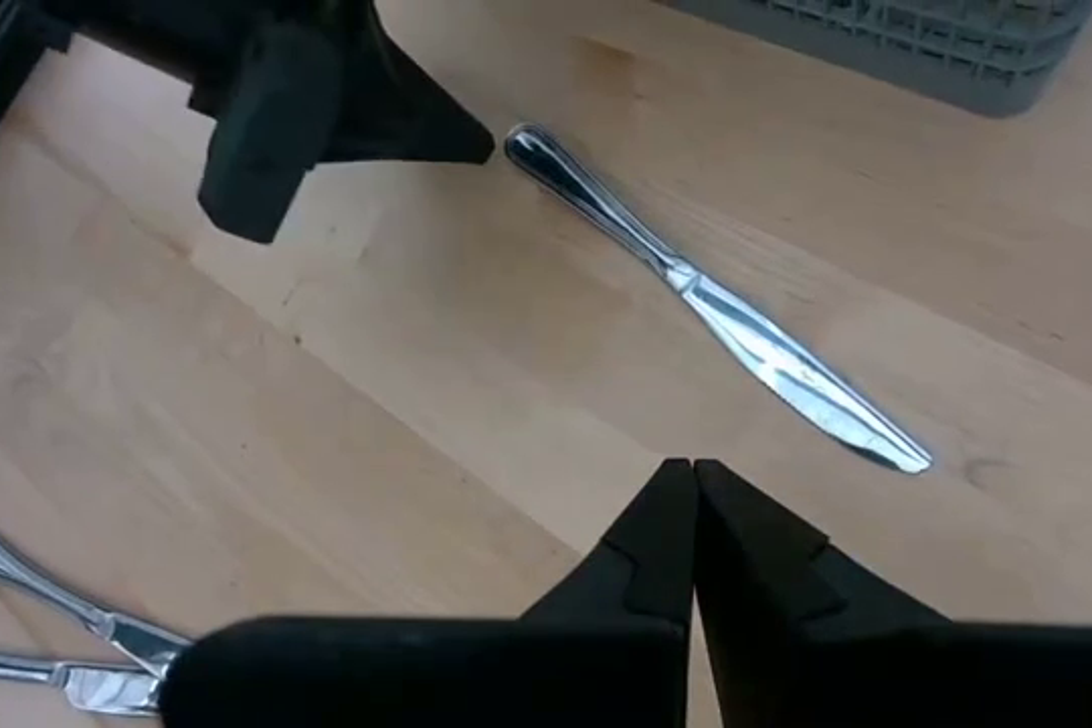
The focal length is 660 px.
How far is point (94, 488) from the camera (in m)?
0.332
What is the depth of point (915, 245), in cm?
23.6
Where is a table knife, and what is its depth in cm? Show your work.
Pixel: (688, 284)
Endpoints: (507, 135), (914, 474)
Span in the image = √((914 − 507)² + (474 − 135)²) = 530 px
Physical span ≈ 22.1 cm
Distance from the camera = focal length × physical span ÷ span in the image = 660 × 22.1 ÷ 530 = 27.5 cm
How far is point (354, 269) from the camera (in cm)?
31.0
